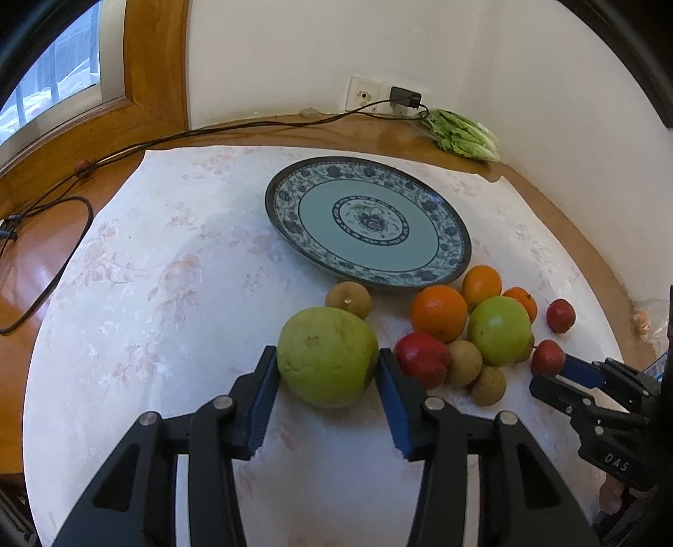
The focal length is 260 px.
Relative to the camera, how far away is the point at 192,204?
0.194 metres

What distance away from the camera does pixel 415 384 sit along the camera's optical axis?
0.087 meters

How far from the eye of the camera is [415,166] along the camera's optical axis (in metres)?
0.317

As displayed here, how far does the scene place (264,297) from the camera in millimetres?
150

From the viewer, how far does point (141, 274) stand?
14.3 centimetres

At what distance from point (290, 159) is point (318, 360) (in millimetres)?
262

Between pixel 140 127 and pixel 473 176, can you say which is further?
pixel 473 176

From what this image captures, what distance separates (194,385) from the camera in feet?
0.365

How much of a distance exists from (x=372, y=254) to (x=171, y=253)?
0.477 ft

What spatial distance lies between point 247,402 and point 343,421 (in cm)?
5.7

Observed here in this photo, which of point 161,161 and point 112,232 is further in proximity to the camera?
point 161,161

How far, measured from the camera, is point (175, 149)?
26.5 cm

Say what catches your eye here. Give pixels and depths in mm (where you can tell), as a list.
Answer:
- blue patterned plate (368,225): 203 mm
- large green fruit (327,356): 93 mm
- black cable (90,216)
- green apple (499,329): 120 mm

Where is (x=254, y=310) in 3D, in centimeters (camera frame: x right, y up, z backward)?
(-4.2, -1.2, -14.4)

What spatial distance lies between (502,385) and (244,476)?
144 mm

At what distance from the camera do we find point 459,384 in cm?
12.2

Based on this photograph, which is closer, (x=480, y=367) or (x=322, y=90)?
(x=480, y=367)

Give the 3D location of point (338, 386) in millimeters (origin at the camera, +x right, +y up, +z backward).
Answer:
(4, -36, -92)
